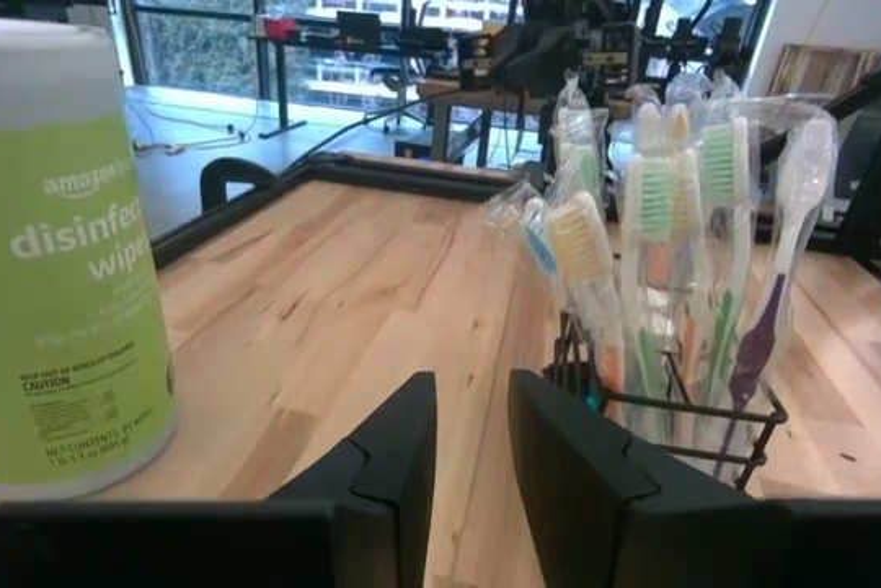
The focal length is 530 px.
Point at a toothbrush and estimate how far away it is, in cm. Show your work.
Position in the image: (808, 164)
Edge pixels: (731, 396), (823, 116)
Size in the image = sqrt((823 - 731)^2 + (396 - 116)^2) = 295 px
Actual size: about 10.6 cm
Depth = focal length * actual size / size in the image = 530 * 10.6 / 295 = 19.0 cm
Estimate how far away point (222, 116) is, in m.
4.573
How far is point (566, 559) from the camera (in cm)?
7.5
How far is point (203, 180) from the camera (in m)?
0.685
